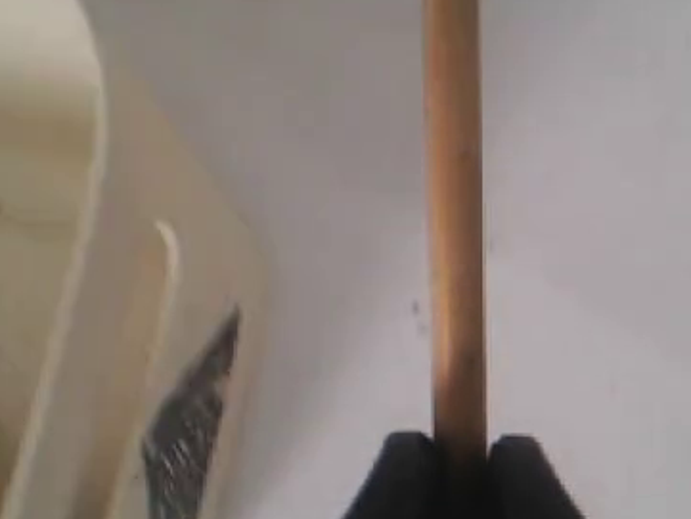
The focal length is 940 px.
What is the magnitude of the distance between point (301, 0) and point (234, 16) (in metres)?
0.025

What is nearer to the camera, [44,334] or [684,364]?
[684,364]

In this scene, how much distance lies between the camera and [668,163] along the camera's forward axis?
0.308 metres

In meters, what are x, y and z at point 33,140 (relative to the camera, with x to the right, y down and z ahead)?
(-0.104, -0.040, 0.333)

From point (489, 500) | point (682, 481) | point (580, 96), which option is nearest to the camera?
point (489, 500)

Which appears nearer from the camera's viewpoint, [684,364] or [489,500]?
[489,500]

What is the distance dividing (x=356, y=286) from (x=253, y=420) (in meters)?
0.055

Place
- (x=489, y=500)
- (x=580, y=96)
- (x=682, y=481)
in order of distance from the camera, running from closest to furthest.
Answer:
(x=489, y=500), (x=682, y=481), (x=580, y=96)

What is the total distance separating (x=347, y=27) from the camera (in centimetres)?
34.6

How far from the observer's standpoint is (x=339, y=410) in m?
0.308

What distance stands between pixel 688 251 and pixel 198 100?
0.181 meters

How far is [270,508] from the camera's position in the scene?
30.5 centimetres

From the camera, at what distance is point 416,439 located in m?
0.114

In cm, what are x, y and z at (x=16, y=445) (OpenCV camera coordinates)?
(-10.5, 6.0, 32.0)

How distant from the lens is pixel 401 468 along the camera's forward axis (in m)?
0.104

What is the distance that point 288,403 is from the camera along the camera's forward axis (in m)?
0.313

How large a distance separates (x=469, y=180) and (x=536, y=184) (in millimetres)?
217

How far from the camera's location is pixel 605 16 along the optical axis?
1.072 feet

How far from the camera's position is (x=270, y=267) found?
32.5 centimetres

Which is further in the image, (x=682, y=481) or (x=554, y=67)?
(x=554, y=67)

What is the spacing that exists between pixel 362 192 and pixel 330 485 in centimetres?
9.9

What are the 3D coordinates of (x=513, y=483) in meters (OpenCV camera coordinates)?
(0.018, 0.024, 0.099)

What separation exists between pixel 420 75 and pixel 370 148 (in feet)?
0.104
